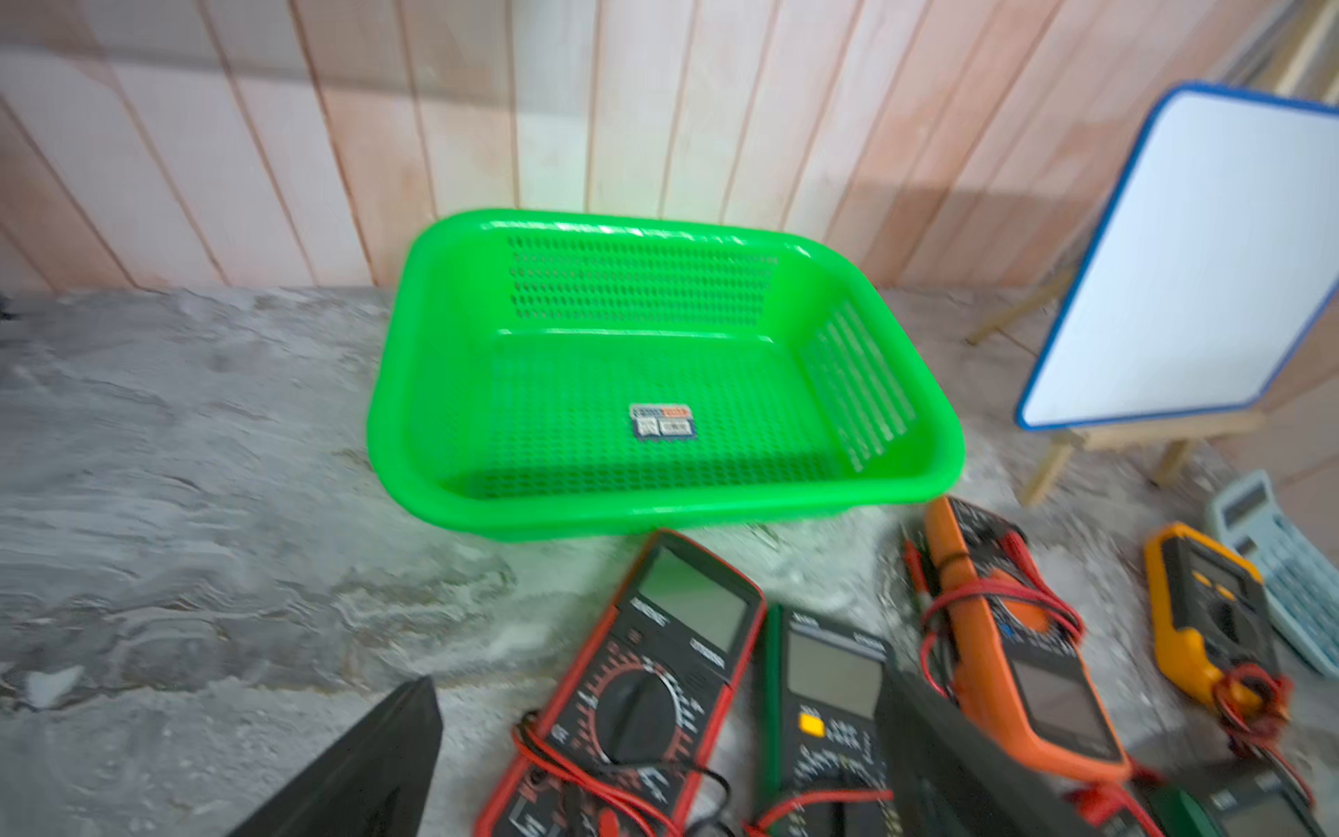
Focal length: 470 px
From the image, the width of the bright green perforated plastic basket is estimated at 367 millimeters.
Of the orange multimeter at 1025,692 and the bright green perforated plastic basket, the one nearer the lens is the orange multimeter.
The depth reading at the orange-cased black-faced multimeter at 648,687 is 250 millimeters.
